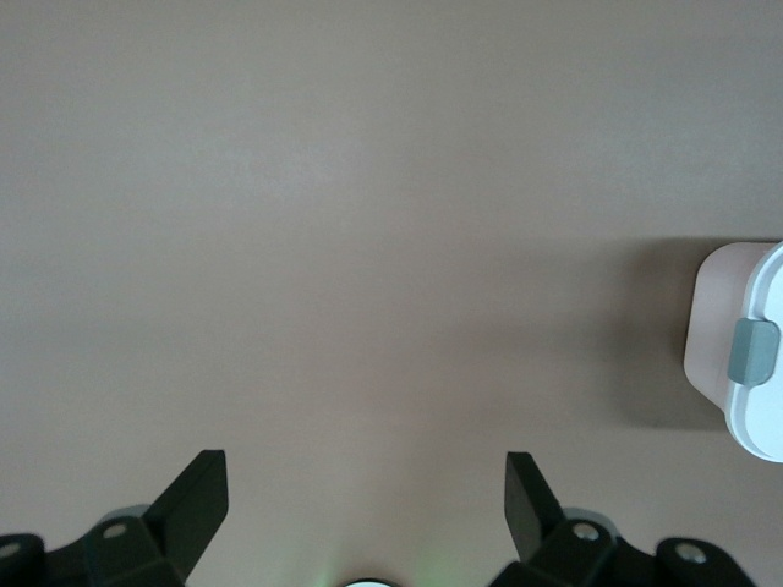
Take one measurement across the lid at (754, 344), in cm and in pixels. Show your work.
Real size ~ 19.0 cm
Opposite edges: (754, 270), (754, 454)
Size in the image = 454 - 270 = 184 px
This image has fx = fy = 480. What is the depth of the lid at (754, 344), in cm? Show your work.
Distance = focal length * real size / size in the image = 480 * 19.0 / 184 = 49.6 cm
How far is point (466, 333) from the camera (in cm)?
62.2
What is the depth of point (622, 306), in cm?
60.7
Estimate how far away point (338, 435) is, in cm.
65.8
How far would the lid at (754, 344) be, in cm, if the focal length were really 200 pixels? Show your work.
Distance = focal length * real size / size in the image = 200 * 19.0 / 184 = 20.7 cm
